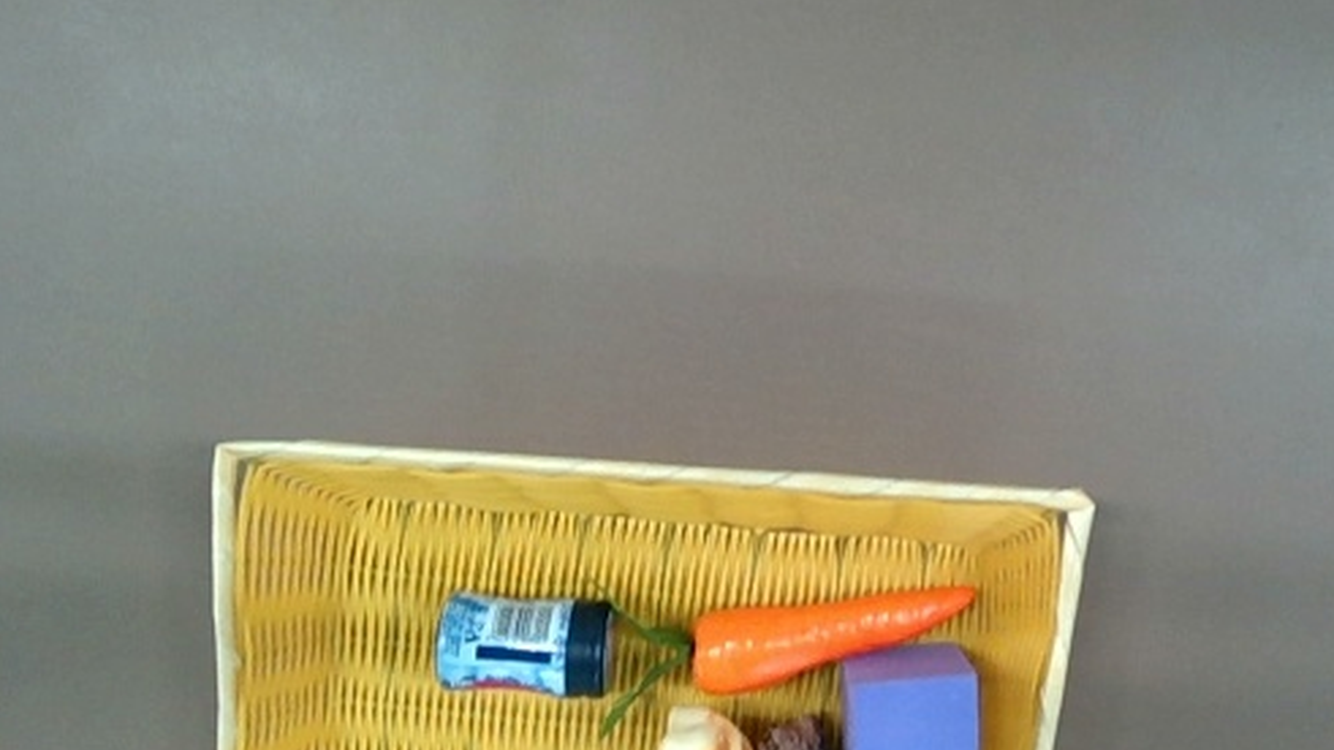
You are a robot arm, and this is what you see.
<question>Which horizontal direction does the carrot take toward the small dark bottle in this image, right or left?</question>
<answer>left</answer>
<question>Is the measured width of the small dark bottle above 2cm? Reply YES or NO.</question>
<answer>YES</answer>
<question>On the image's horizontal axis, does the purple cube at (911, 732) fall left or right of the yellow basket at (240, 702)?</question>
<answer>right</answer>
